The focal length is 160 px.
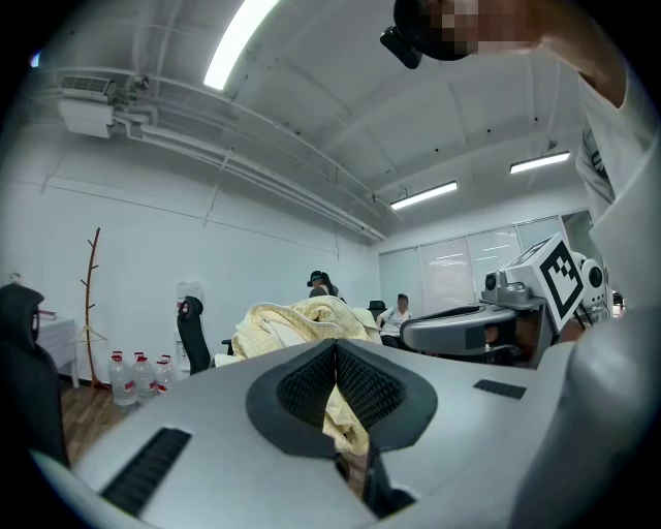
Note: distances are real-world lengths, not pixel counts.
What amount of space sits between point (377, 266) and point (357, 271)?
66.4 cm

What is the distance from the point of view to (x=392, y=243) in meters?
3.58

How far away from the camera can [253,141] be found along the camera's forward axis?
152.7cm

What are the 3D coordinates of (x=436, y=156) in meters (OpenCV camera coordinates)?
(1.820, -1.856, 2.085)

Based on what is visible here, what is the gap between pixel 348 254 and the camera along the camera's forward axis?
11.060ft

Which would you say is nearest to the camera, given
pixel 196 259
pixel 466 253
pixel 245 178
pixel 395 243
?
pixel 196 259

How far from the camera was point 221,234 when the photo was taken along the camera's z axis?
1663mm

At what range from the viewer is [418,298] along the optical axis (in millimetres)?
2996

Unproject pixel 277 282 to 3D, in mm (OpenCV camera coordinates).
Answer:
(-756, 267, 2126)

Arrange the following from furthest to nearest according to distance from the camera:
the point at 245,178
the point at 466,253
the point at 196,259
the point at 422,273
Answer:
the point at 422,273, the point at 466,253, the point at 245,178, the point at 196,259

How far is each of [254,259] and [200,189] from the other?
114.5 centimetres

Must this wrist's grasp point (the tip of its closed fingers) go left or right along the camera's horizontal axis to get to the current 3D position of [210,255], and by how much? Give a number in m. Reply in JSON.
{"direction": "left", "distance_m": 1.398}

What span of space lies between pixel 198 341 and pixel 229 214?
5.000 ft

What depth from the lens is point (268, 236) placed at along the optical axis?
2.13 m

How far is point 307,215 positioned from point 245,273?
1.51 metres

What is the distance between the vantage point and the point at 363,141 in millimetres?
2108

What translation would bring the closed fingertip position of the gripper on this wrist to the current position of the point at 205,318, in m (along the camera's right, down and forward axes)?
(-1.387, 0.551, 1.278)

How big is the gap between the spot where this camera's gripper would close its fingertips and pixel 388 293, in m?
3.69

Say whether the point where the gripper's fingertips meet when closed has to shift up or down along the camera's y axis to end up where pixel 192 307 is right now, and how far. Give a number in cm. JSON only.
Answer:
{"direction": "down", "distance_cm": 25.0}

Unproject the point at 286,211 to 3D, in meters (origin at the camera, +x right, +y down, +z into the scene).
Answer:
(-0.724, -0.857, 2.429)

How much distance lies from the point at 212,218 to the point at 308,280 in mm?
1634

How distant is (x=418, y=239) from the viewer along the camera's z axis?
10.353 feet

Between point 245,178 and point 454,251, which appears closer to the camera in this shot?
point 245,178

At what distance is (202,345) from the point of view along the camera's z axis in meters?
0.96

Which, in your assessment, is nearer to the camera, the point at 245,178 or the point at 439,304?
the point at 245,178

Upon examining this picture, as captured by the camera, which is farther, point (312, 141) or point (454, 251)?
point (454, 251)

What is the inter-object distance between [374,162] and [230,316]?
3297mm
